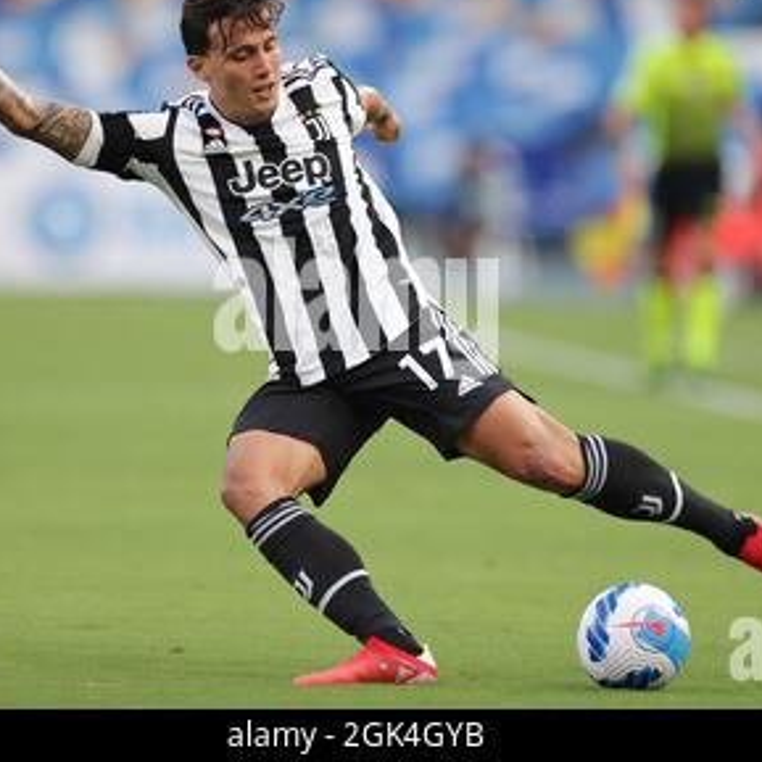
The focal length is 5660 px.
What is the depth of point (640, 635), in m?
15.87
